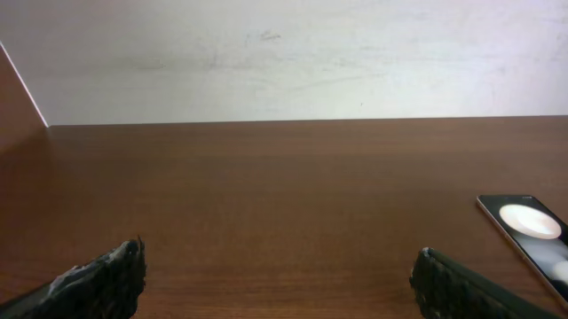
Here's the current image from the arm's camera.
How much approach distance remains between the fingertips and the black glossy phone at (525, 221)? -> 19.7 centimeters
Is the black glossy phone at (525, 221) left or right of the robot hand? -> right
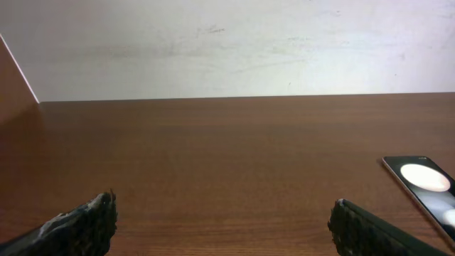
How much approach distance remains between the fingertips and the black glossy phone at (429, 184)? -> 18.2 centimeters
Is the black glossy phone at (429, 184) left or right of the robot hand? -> right
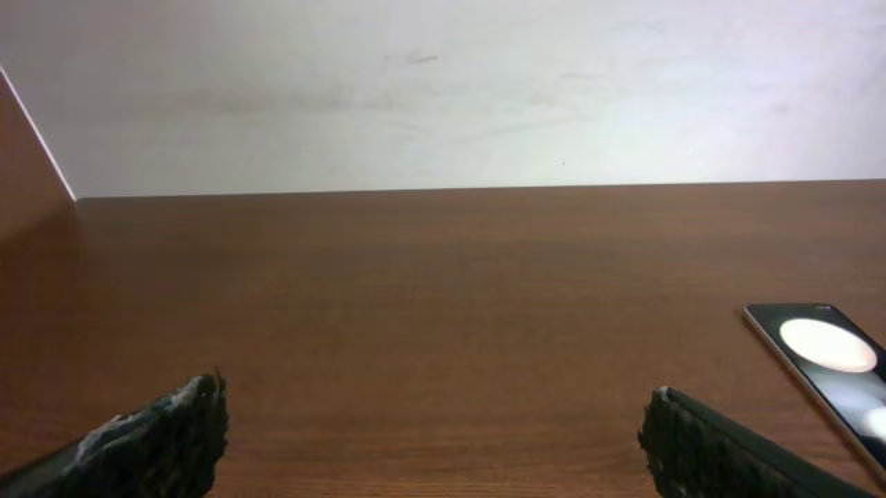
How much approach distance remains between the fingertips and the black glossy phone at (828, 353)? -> 18.7 centimeters
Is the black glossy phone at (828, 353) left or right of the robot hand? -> right
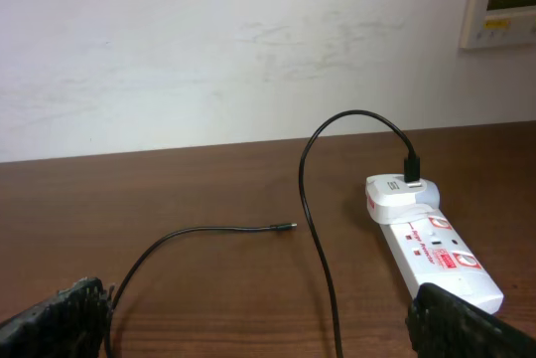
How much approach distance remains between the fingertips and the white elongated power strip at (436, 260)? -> 16.1 centimeters
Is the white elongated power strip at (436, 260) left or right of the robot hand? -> right
